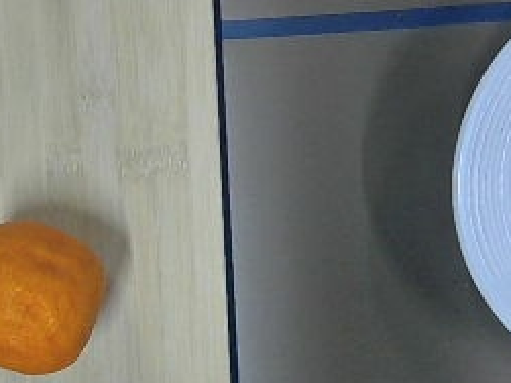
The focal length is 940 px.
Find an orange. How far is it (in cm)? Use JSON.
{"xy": [29, 294], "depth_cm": 44.9}
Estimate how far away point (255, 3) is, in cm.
50.4
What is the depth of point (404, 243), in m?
0.520
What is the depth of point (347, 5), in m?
0.504
